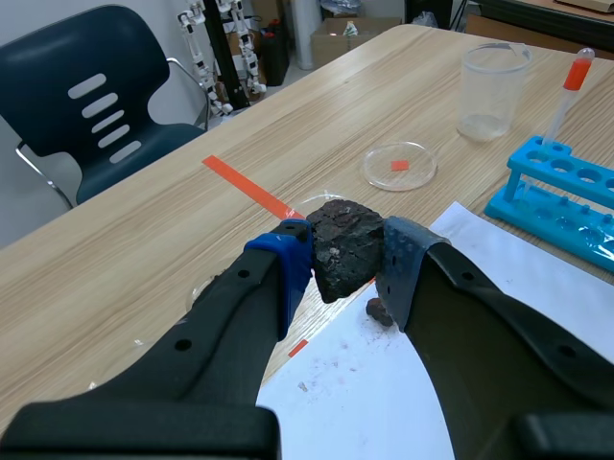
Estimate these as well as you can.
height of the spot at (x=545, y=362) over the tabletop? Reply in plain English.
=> It's 9 in up.
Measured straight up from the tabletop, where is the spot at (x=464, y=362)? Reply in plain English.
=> It's 8 in up.
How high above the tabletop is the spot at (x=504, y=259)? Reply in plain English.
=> It's 0 in up.
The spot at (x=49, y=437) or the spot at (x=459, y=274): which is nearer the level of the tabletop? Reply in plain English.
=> It's the spot at (x=459, y=274).
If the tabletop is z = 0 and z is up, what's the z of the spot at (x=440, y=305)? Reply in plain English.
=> It's 8 in up.
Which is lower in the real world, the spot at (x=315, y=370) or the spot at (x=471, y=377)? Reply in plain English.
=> The spot at (x=315, y=370) is lower.
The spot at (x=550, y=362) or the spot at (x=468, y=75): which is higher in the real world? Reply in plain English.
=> It's the spot at (x=550, y=362).
